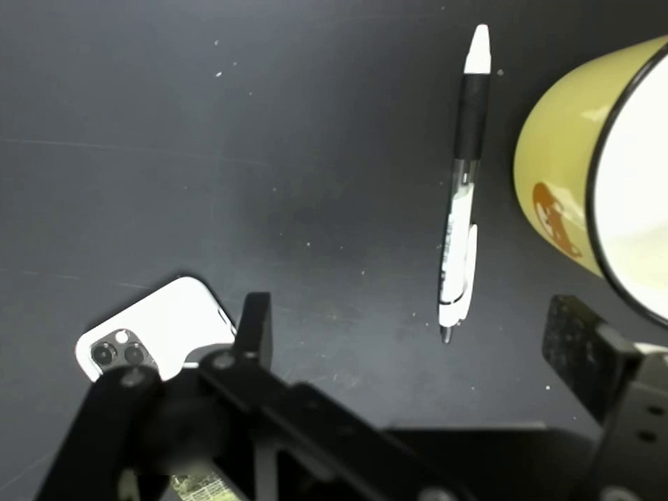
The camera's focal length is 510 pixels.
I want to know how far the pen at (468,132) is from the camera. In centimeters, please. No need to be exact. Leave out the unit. 22
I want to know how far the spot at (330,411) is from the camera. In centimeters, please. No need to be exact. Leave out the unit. 9
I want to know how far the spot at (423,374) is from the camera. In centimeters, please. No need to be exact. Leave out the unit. 26
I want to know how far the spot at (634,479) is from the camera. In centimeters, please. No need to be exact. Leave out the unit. 7
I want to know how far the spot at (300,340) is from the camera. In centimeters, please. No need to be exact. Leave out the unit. 25
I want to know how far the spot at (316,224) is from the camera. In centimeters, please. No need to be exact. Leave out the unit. 24
